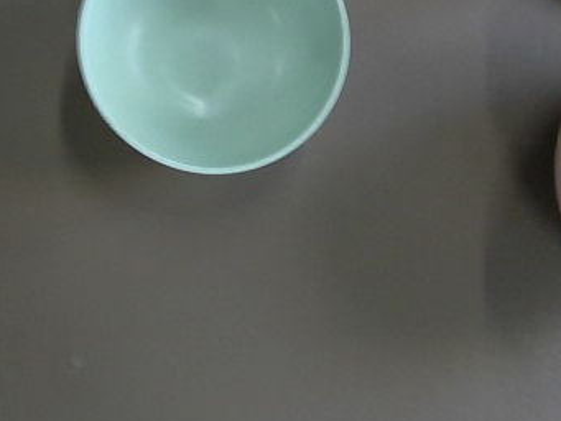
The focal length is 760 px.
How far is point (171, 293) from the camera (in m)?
0.41
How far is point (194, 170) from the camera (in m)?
0.37
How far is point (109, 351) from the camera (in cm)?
40.8
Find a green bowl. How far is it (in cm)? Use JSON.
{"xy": [216, 23], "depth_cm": 42.4}
